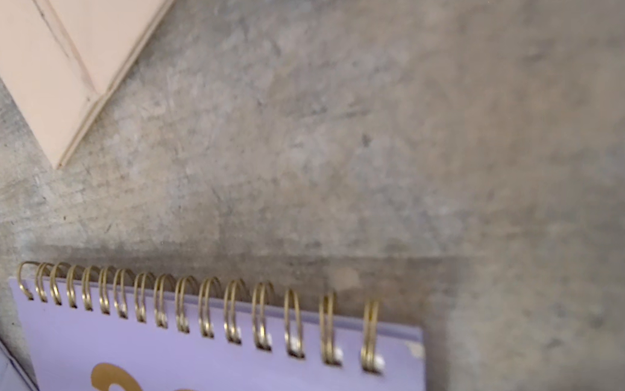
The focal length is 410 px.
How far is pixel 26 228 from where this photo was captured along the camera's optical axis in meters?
0.145

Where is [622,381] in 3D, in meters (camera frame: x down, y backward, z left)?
(0.032, -0.080, -0.054)

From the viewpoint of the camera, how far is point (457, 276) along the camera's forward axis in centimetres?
8.7

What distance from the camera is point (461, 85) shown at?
81 mm

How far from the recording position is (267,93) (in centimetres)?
9.5

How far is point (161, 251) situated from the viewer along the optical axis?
0.386 ft

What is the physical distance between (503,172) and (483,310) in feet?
0.085

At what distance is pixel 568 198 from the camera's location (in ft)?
0.257

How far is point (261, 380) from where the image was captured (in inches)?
3.77

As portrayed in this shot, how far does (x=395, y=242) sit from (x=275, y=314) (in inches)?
1.22

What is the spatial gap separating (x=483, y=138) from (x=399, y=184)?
16 mm

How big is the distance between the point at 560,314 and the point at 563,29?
45mm

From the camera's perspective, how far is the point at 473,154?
82 millimetres

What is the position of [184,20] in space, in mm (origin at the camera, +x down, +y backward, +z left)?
(-39, -99, 32)

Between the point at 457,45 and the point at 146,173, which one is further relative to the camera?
the point at 146,173

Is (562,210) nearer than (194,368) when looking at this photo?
Yes

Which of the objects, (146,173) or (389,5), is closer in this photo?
(389,5)

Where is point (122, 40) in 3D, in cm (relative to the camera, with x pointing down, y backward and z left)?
(-3.8, -10.4, 5.0)

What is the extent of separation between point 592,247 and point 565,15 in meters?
0.035

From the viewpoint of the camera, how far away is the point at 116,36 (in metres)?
0.104

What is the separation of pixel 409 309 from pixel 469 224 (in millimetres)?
21
